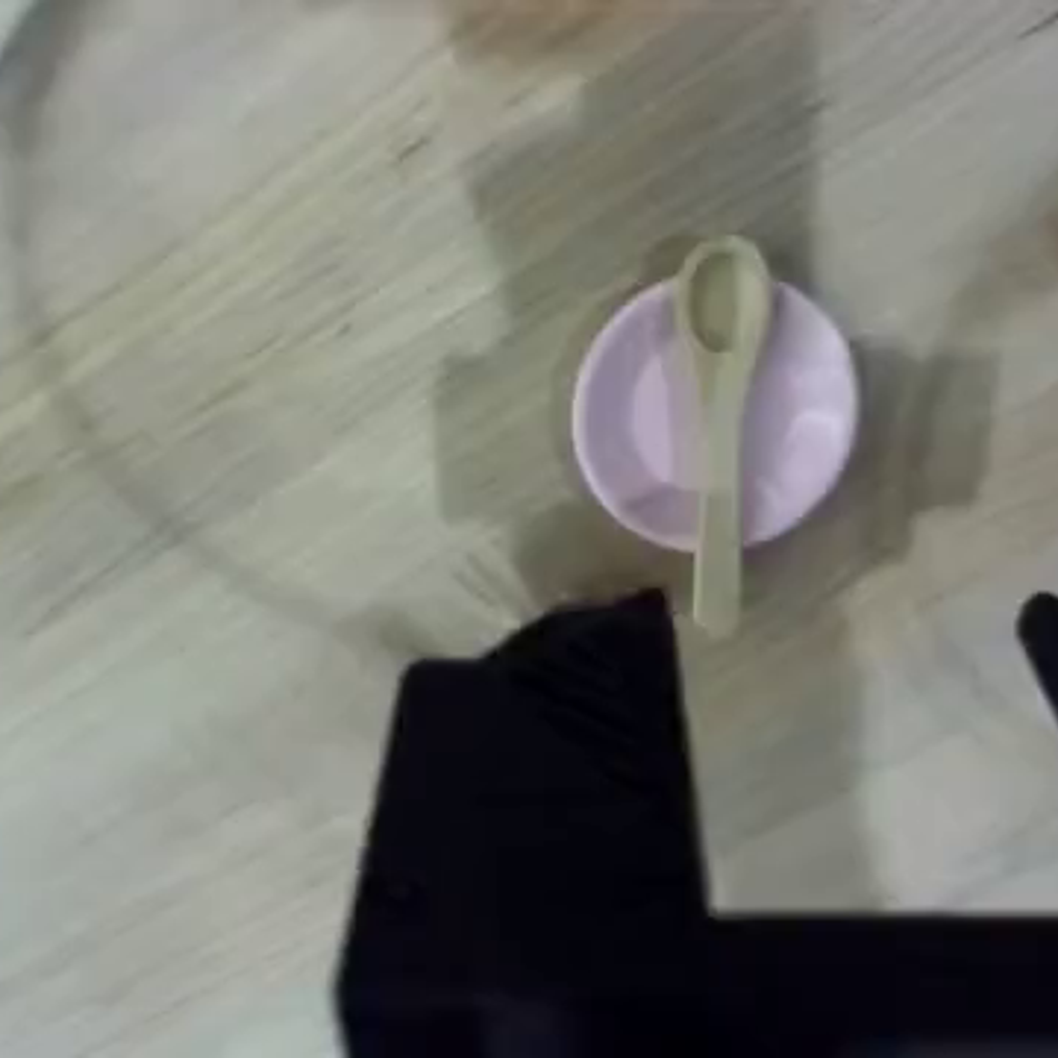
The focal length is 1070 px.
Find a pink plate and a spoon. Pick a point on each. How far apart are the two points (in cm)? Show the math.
Pink plate: pixel (636, 407), depth ≈ 29.5 cm
Spoon: pixel (721, 289), depth ≈ 27.8 cm
Gap across the image ≈ 3.6 cm
Depth gap = 29.5 − 27.8 = 1.7 cm
Distance = √(gap across the image² + depth gap²) = √(3.6² + 1.7²) = 4.0 cm
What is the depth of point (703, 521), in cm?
29.8
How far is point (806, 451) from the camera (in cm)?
29.9
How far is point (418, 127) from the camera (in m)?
0.267
